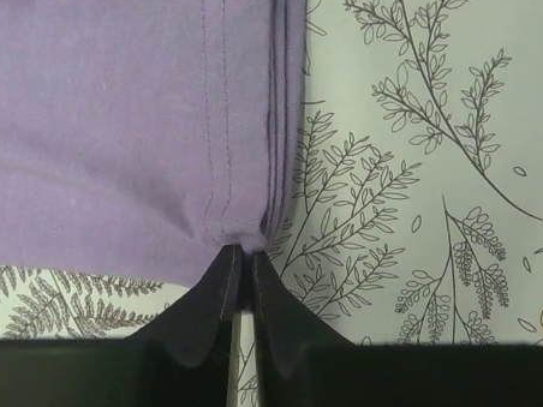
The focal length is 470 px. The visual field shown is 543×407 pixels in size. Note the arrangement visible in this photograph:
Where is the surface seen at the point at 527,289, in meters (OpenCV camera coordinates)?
(0.082, 0.028, 0.154)

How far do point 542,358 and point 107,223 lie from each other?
0.151 m

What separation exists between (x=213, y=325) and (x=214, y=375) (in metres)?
0.025

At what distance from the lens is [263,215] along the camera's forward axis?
153 millimetres

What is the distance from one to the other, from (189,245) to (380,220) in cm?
6.4

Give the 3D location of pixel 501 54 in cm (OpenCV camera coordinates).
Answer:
(6.6, -4.3, 13.7)

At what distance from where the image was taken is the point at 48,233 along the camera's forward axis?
16.7cm

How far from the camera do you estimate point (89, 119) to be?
0.154 m

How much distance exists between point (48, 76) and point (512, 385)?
0.524ft

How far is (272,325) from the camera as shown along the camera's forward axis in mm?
85

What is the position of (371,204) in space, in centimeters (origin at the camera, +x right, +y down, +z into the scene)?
(3.2, 0.0, 15.3)

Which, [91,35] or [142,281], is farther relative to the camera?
[142,281]

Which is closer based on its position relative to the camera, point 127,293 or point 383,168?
point 383,168

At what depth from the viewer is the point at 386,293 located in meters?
0.160

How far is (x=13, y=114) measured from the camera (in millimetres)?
156

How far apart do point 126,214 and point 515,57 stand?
131mm

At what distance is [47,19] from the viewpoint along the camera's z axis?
0.148 m

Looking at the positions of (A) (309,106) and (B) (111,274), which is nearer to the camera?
(A) (309,106)

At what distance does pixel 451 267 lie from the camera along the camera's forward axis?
155 mm

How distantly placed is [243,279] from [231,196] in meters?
0.027

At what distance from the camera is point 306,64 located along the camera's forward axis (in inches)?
5.69
